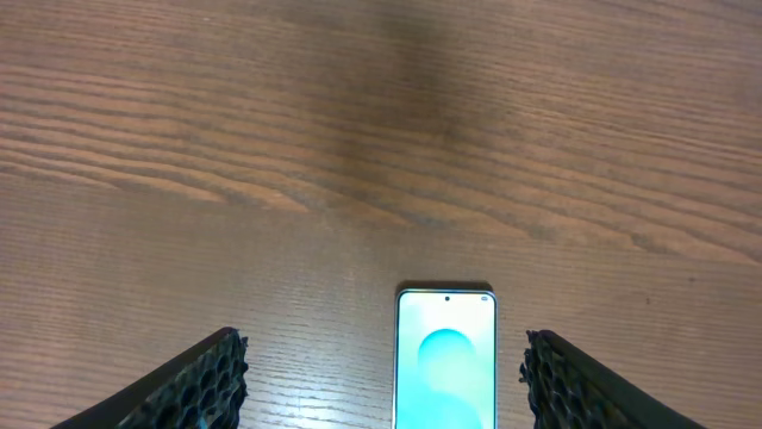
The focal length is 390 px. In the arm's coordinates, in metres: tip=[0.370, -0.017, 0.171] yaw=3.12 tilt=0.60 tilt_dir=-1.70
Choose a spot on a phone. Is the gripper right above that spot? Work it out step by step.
Phone: at (445, 358)
Spot straight below the gripper: (364, 298)
Error right in the image ≈ 0.056 m
Error up in the image ≈ -0.040 m
Image right, in the arm's axes = (cos(yaw), sin(yaw)) = (cos(3.12), sin(3.12)) = (-1.000, 0.022)
Image up, in the arm's axes = (-sin(yaw), cos(yaw)) = (-0.022, -1.000)
Move = error right × image right + error up × image up = 0.056 × (-1.000, 0.022) + (-0.040) × (-0.022, -1.000) = (-0.055, 0.041) m
Goal = tip + move = (0.370, -0.017) + (-0.055, 0.041) = (0.315, 0.024) m
Distance to move = √((-0.055)² + 0.041²) = 0.069 m
Lined up (within 0.02 m)? 0.069 ≥ 0.02, so no
